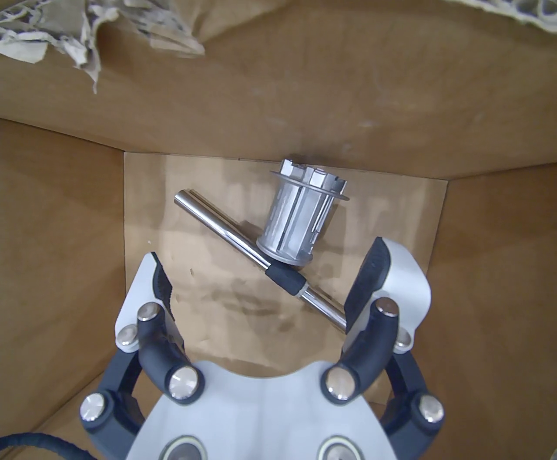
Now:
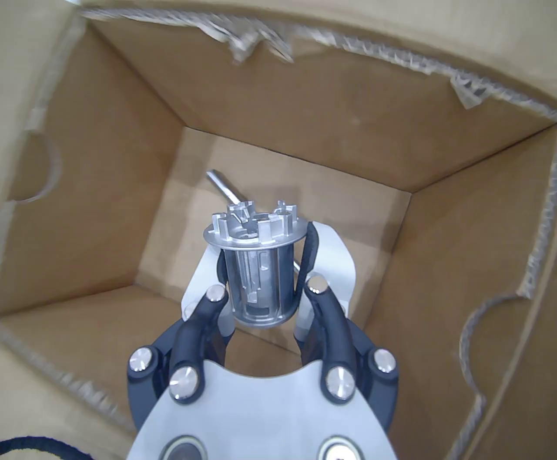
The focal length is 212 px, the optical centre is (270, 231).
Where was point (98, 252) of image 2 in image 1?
[70, 351]
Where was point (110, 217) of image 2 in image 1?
[64, 310]
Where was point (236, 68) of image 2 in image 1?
[114, 84]
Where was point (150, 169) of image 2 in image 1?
[94, 228]
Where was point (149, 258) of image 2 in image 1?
hidden
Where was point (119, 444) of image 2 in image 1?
out of view
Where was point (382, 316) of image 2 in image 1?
[426, 351]
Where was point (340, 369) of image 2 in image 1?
on the gripper
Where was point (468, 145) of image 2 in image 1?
out of view
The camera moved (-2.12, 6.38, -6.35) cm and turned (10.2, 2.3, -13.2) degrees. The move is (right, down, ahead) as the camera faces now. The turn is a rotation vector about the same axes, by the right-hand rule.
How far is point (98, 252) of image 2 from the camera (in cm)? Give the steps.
In image 1: (70, 351)
Lens distortion: too large to triangulate
Estimated depth ≈ 20.7 cm
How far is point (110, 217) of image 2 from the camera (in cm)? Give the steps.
In image 1: (64, 310)
Lens distortion: too large to triangulate
Estimated depth ≈ 20.7 cm
